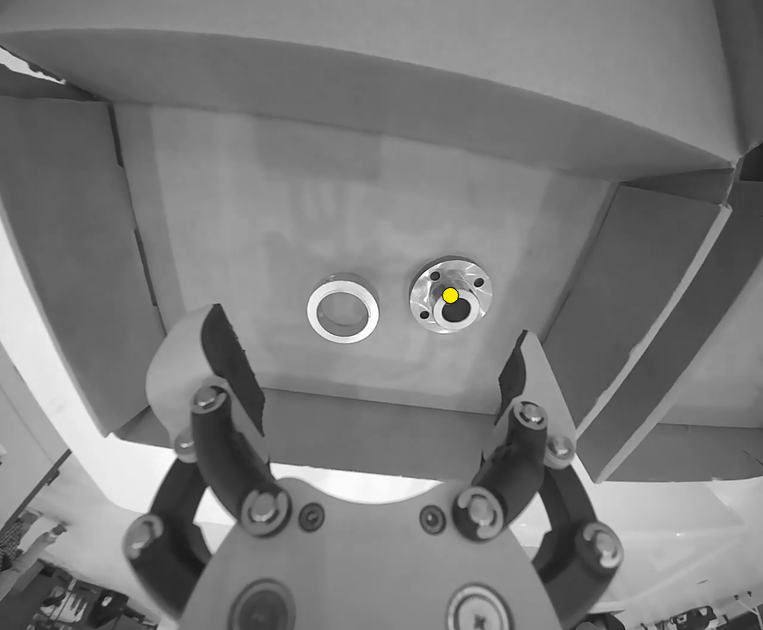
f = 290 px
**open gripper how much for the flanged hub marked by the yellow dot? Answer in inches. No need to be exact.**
2

